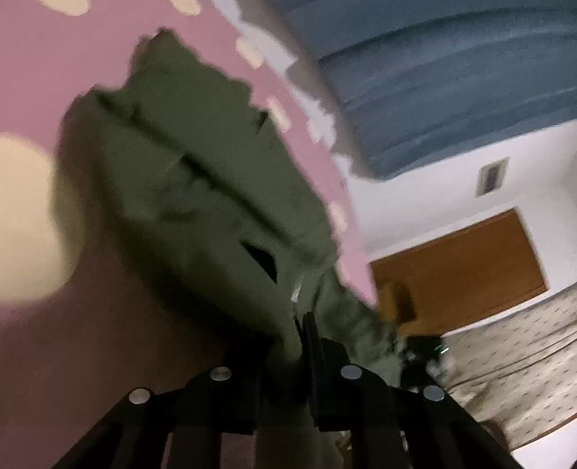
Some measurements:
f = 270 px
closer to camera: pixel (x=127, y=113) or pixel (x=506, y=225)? Pixel (x=127, y=113)
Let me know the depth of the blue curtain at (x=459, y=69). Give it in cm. Around 78.5 cm
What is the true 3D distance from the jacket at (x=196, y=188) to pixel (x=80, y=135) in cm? Around 11.7 cm
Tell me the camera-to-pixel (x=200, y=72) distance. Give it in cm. Around 25.4 cm
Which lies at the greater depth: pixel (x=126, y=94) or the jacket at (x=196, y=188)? The jacket at (x=196, y=188)
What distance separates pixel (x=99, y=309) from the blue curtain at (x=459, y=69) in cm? Around 127.9 cm
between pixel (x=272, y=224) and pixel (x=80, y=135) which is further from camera Pixel (x=272, y=224)
